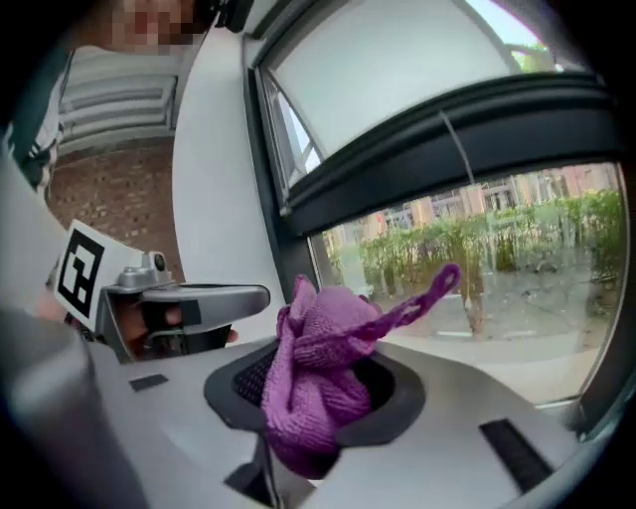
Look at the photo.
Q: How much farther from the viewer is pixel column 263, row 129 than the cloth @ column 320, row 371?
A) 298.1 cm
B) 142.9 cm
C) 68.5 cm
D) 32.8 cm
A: D
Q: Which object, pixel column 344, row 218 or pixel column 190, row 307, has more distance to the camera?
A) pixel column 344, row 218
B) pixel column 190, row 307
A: A
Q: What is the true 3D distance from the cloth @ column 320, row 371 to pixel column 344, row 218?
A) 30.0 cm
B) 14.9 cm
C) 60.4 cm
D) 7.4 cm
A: A
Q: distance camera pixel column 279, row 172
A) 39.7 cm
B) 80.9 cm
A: A
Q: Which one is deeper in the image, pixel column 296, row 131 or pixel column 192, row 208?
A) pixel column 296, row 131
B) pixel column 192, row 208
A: A
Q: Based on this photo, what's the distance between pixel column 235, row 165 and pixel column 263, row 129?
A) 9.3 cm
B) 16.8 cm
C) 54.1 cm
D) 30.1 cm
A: B
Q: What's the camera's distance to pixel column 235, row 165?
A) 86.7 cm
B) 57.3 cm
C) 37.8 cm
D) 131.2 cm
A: C
